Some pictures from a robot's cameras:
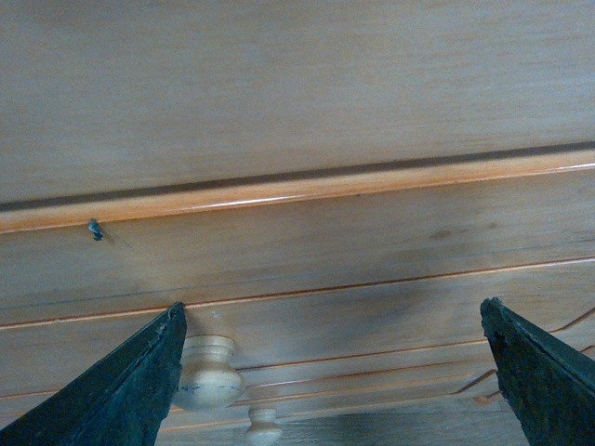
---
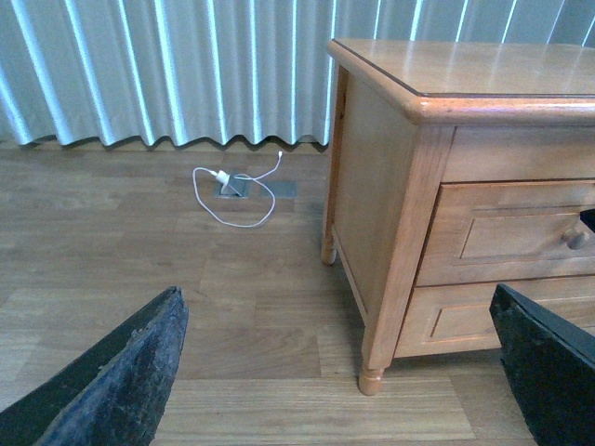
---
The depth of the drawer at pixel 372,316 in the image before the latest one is eleven centimetres.
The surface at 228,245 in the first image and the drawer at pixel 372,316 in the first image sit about six centimetres from each other.
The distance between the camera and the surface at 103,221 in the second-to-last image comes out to seven centimetres.
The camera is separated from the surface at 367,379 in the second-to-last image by eighteen centimetres.
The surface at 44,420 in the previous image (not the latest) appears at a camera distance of six centimetres.
